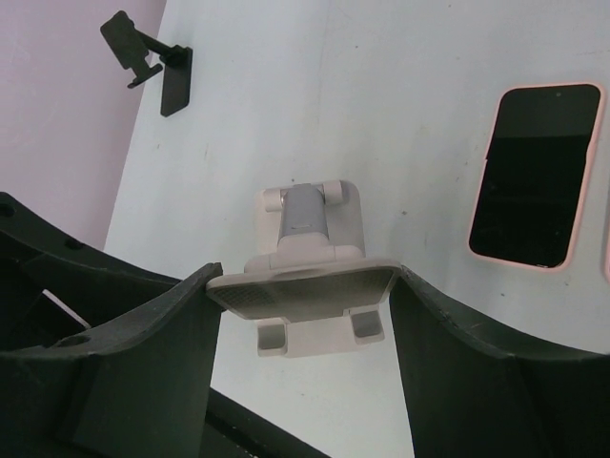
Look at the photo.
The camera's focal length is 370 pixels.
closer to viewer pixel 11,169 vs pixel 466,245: Pixel 466,245
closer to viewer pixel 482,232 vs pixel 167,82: Pixel 482,232
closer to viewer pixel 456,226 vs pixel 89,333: Pixel 89,333
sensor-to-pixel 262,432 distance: 16.4 inches
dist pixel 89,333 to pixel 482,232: 11.8 inches
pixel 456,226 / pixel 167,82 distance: 22.9 inches
